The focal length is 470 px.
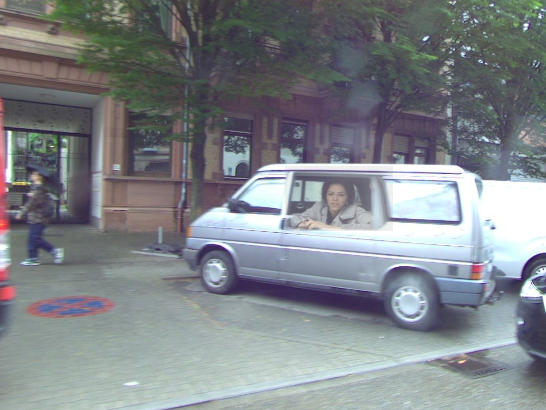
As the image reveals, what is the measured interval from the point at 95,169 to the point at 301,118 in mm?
6700

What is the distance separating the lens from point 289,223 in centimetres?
639

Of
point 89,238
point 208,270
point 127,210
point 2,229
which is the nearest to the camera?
point 2,229

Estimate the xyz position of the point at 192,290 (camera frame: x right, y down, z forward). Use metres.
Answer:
(-1.20, 1.24, 7.08)

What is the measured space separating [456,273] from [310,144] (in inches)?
429

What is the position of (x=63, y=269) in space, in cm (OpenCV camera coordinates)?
(-351, 104, 803)

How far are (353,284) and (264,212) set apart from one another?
1.62 metres

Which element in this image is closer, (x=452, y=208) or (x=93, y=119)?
(x=452, y=208)

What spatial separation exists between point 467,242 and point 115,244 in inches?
317

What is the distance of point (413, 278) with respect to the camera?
5.68 metres

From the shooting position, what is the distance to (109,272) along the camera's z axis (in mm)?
7782

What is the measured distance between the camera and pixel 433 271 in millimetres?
5451

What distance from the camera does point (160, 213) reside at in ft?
44.6

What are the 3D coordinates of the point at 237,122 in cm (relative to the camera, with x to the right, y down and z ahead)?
(-126, -285, 1688)

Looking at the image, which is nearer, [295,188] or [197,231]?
[295,188]

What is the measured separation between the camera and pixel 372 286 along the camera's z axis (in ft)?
19.2

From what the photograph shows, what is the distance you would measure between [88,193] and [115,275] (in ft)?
29.0

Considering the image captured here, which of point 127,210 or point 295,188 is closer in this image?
point 295,188

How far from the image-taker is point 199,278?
7203 millimetres

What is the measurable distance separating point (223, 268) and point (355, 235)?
6.90ft

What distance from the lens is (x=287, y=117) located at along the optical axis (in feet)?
51.3

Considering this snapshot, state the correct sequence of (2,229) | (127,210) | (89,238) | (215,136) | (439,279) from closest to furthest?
(2,229), (439,279), (89,238), (127,210), (215,136)

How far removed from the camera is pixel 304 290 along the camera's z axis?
728 cm
